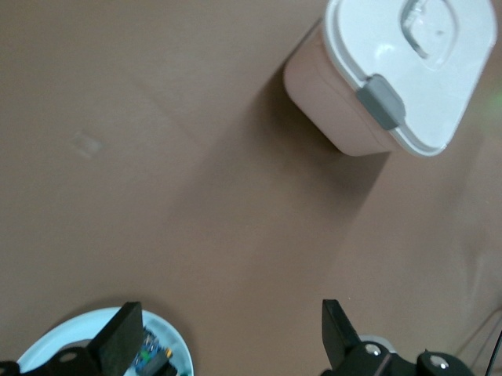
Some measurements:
Ignoring sideways offset, the blue chip seen at x=149, y=357 is ahead of the fingertips along the approach axis by 14.4 centimeters.
The horizontal offset in the image from the tool tip to the blue chip seen at x=149, y=357 is 10.0 centimeters to the left.
The gripper, to aim squarely at the blue chip seen at x=149, y=357, must move in the image down.
